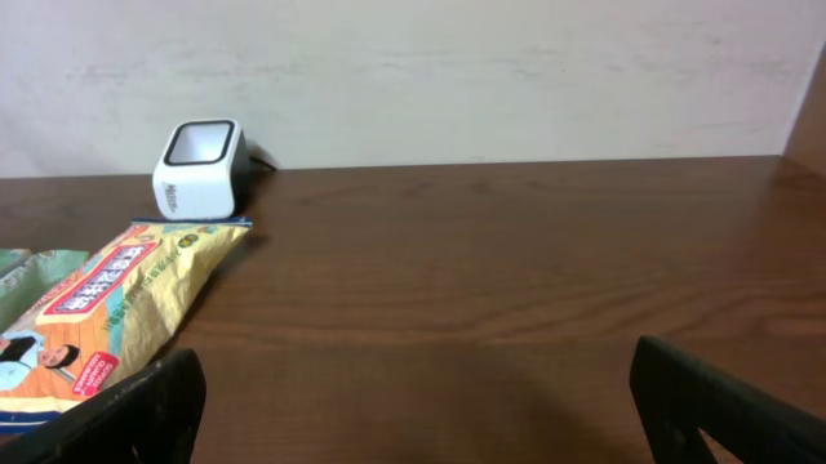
**Question:** How far left or right of the fingertips is the snack bag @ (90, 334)?
**Answer:** 21.5 cm to the left

**Question:** Along the approach axis only, how far from the fingertips to the snack bag?
**Answer:** 15.1 cm

